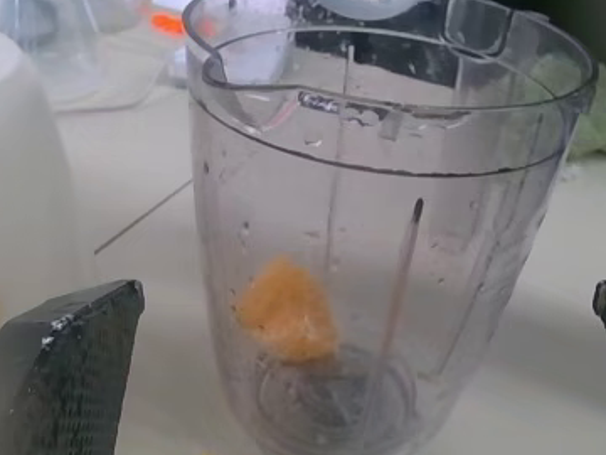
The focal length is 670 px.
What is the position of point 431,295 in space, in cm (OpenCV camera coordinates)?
(4.1, 2.2, 21.4)

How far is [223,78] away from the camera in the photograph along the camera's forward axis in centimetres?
18.3

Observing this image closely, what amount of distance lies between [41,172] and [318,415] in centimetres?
13.8

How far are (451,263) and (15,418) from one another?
16.1 cm

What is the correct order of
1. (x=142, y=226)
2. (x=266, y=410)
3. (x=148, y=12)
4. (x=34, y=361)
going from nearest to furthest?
(x=34, y=361) → (x=266, y=410) → (x=142, y=226) → (x=148, y=12)

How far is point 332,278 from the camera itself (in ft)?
0.679

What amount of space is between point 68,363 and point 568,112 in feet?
0.506

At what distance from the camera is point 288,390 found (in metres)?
0.247

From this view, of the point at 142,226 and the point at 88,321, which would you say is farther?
the point at 142,226

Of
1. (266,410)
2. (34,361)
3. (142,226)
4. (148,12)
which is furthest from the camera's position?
(148,12)

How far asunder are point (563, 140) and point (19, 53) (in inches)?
7.87

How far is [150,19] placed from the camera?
770 mm

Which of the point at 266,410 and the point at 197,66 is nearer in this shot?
the point at 197,66

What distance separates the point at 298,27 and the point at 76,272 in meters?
0.134

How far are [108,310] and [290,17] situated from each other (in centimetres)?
18.9

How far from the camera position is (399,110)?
0.548ft

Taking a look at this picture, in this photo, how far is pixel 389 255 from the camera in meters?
0.198

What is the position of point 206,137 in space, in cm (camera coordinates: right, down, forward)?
(-2.8, -2.6, 19.4)

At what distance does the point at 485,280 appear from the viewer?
0.714 ft

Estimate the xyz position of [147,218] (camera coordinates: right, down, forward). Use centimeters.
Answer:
(-9.9, -0.6, 42.3)

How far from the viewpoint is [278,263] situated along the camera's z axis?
0.683ft

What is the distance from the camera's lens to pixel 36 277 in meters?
0.254

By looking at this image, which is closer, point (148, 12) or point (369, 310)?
point (369, 310)
